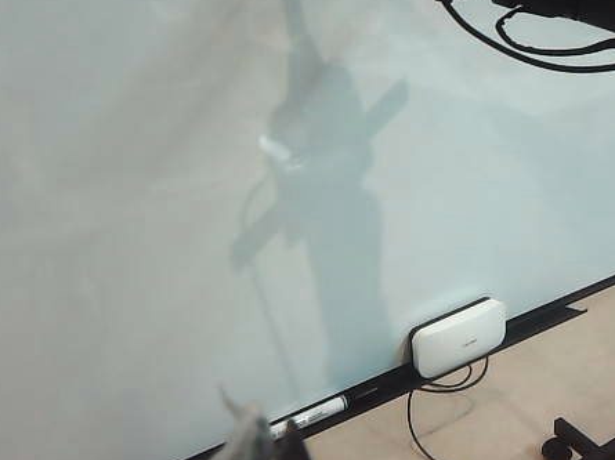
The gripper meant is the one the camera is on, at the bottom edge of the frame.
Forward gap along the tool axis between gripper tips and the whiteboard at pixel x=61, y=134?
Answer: 38.0 cm
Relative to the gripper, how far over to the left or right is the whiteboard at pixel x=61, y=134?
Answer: 20.5 cm to the left
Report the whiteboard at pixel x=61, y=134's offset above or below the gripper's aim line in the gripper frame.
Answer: 11.8 cm down
